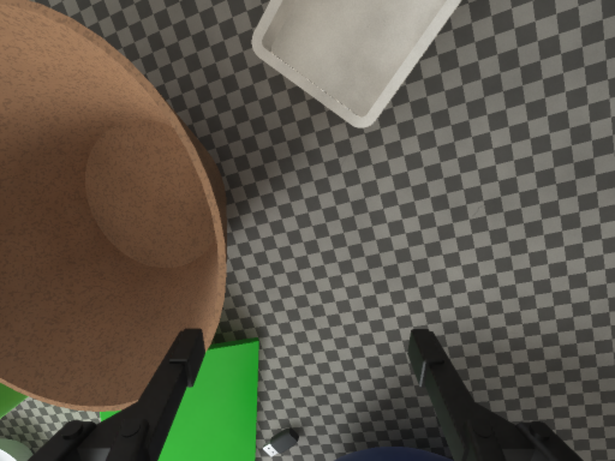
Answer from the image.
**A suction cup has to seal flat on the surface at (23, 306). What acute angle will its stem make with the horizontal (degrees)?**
24°

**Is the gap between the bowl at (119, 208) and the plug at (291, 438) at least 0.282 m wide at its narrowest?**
nope

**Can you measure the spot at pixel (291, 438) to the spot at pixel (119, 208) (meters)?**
0.247 m

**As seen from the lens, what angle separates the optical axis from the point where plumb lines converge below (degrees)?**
20°

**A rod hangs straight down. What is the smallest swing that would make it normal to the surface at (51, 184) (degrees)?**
66°

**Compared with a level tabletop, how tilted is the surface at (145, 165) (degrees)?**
0°

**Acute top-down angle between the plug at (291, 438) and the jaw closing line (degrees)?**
44°

